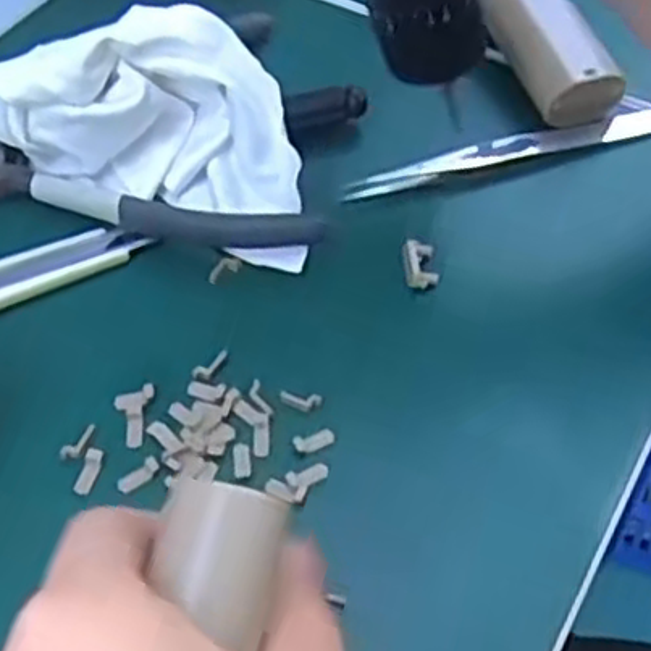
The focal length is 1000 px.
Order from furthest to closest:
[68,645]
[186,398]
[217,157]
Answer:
[217,157] → [186,398] → [68,645]

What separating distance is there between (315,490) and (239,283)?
0.079 metres

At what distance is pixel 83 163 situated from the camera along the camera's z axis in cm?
35.5

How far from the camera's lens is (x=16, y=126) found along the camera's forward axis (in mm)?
346

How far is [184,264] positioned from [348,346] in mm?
62

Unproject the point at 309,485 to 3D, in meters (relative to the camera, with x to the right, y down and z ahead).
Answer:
(-0.005, 0.044, 0.288)

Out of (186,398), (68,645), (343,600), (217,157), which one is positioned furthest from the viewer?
(217,157)

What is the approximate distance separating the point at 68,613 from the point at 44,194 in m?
0.207

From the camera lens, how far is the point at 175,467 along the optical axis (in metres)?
0.292

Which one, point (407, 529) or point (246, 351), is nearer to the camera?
point (407, 529)

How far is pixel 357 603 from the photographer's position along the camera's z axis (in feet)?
0.891

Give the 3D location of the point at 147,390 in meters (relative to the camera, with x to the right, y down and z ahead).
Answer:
(-0.054, 0.019, 0.306)

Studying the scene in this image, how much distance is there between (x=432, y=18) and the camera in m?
0.295

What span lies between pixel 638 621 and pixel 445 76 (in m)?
0.850

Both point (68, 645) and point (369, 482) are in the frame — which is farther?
point (369, 482)

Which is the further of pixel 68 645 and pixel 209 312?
pixel 209 312

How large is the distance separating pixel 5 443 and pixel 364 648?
4.67 inches

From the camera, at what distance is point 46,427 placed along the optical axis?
302mm

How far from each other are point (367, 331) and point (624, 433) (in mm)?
84

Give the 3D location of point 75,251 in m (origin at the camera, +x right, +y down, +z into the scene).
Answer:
(-0.085, -0.025, 0.337)

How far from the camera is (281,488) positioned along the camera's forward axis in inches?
11.44

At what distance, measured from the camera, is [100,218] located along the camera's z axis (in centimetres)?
34.2

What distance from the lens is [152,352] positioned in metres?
0.315
